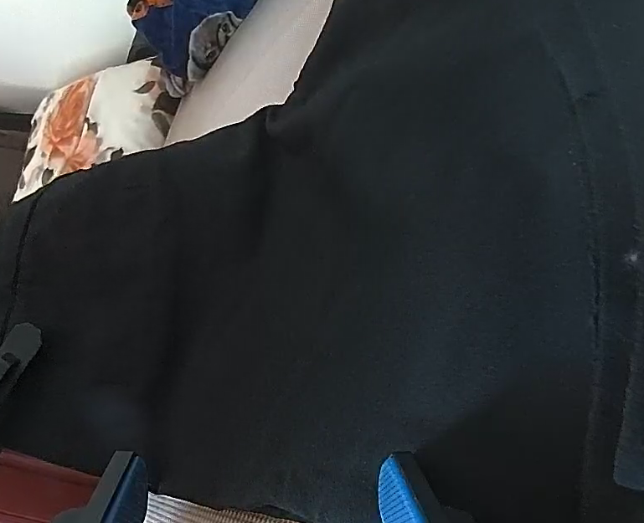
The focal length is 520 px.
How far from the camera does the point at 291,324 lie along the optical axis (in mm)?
191

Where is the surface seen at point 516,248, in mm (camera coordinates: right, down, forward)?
(47, -4, 120)

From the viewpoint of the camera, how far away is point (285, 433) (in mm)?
172

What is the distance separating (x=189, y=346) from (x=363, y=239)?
0.109 meters

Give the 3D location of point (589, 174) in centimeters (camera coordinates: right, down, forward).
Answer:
(6.1, -2.1, 10.6)

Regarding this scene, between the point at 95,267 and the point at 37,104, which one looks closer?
the point at 95,267

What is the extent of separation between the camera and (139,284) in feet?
0.804

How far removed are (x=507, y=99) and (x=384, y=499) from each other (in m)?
0.110

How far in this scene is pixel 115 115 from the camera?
30.47 inches

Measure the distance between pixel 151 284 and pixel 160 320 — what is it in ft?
0.063

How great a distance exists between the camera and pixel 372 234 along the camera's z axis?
0.167m

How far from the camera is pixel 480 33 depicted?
0.149 metres

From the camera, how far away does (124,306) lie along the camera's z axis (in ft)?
0.796

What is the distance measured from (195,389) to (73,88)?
2.824 feet

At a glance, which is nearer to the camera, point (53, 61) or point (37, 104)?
point (53, 61)

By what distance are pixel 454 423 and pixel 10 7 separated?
40.44 inches

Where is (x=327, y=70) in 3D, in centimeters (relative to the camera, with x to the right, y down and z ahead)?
(0.4, -9.1, 23.3)

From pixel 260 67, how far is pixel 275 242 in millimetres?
264

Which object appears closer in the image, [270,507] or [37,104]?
[270,507]

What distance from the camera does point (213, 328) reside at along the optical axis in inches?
9.00

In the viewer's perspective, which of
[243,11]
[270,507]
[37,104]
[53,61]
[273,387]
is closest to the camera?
[270,507]

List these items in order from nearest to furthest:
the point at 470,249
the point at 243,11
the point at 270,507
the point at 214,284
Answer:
the point at 470,249 < the point at 270,507 < the point at 214,284 < the point at 243,11

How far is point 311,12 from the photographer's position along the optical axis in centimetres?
35.5
